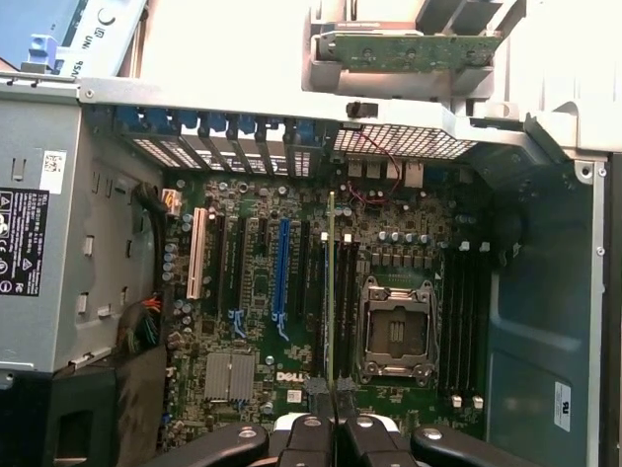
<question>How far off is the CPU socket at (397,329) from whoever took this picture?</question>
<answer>The distance from the camera to the CPU socket at (397,329) comes out to 377 millimetres.</answer>
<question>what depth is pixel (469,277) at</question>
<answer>The z-distance from the camera to pixel (469,277) is 384 millimetres.</answer>
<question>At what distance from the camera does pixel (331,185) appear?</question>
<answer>The scene depth at pixel (331,185) is 390 millimetres.</answer>
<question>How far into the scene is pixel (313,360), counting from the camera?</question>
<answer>In this image, the depth of pixel (313,360) is roughly 371 millimetres.</answer>
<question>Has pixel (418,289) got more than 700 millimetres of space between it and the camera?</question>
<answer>Nope</answer>
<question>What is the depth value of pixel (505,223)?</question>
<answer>Measured from the camera, pixel (505,223) is 363 millimetres away.</answer>
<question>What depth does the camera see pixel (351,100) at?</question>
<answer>The camera sees pixel (351,100) at a depth of 242 millimetres.</answer>
